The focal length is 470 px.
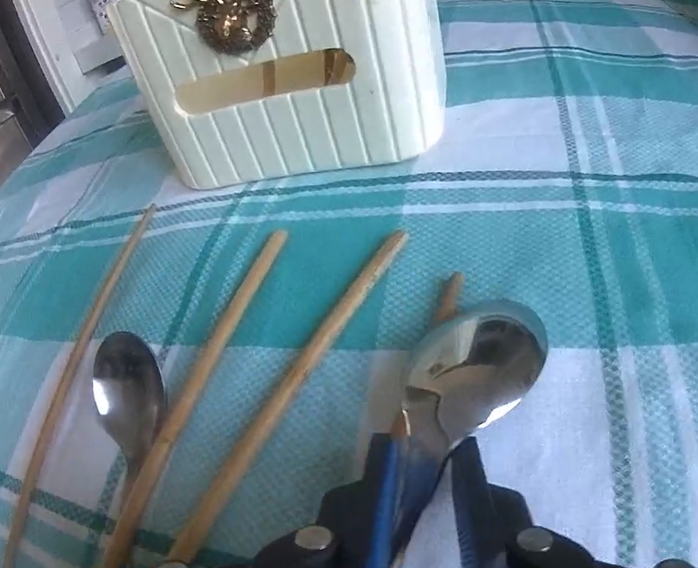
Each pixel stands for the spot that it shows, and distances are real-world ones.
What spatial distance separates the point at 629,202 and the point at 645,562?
0.482 feet

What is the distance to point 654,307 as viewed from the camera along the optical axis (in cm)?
13.7

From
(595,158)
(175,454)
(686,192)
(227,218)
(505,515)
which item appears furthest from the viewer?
(227,218)

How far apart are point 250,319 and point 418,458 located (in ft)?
0.306

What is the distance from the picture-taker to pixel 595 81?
24.8 centimetres

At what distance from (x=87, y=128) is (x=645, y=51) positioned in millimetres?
557

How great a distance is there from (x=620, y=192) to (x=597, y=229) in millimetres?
30

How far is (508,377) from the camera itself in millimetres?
124

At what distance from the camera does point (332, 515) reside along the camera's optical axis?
0.085 metres

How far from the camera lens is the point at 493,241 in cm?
17.7

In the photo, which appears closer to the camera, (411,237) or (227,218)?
(411,237)

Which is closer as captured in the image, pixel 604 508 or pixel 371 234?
pixel 604 508

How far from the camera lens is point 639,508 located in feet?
0.317

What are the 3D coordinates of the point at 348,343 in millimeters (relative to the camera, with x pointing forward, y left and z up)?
(161, 0, -20)

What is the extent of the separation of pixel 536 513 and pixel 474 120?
0.672 feet

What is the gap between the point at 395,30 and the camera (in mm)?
181

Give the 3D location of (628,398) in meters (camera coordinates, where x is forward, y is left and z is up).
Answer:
(0.119, -0.083, -0.034)

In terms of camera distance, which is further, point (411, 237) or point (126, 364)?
point (411, 237)

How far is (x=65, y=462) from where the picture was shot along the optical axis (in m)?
0.156

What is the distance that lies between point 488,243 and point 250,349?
3.92 inches

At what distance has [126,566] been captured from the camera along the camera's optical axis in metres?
0.122

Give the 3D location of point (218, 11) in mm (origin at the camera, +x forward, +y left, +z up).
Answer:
(177, 62, 120)

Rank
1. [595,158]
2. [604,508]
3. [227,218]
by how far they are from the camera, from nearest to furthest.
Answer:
[604,508]
[595,158]
[227,218]
